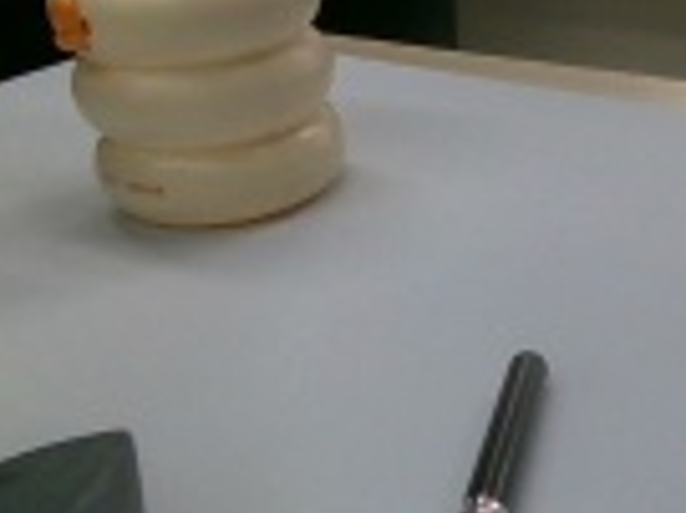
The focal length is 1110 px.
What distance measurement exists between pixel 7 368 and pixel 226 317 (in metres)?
0.070

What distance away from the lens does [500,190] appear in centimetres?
46.2

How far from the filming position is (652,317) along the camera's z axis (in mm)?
345

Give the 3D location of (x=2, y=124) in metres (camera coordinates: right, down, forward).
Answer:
(-0.172, -0.066, 0.643)

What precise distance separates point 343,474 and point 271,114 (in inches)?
7.56

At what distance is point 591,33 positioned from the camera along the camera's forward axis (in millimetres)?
1748

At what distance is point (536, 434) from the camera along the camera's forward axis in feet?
0.979

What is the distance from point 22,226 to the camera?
0.501 metres

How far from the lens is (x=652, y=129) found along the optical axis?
1.651 ft

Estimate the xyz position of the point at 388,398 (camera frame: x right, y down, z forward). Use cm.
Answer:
(1.4, 4.2, 32.8)

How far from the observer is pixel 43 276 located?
0.450 m

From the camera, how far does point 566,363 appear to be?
329 mm

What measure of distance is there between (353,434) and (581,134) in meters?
0.244

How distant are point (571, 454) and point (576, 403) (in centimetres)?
2.5

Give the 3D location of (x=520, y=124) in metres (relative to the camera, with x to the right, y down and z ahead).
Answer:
(0.086, -0.063, 0.532)

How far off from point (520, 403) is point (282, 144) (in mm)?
196

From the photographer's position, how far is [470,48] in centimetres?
191.9

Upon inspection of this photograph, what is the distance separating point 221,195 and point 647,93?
0.904 feet
